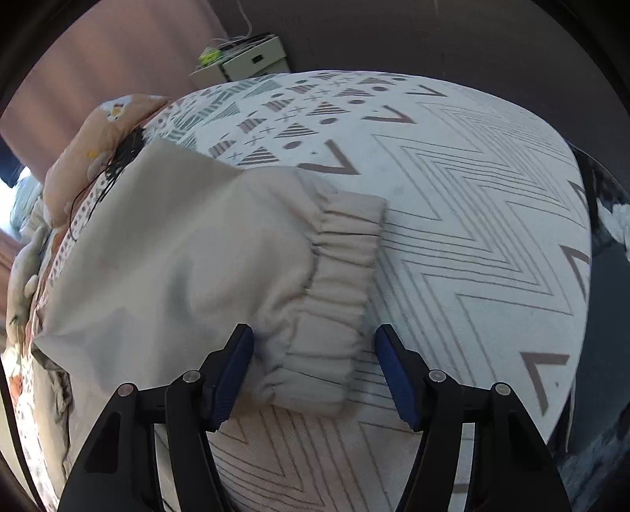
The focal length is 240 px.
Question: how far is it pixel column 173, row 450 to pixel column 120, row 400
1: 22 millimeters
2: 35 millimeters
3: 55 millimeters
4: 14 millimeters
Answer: 2

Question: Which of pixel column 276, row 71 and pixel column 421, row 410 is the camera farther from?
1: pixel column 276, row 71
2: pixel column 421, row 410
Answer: 1

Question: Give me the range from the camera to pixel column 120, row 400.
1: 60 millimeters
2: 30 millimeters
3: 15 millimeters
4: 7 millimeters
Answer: 1

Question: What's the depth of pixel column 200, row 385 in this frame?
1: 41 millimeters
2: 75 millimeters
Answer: 2

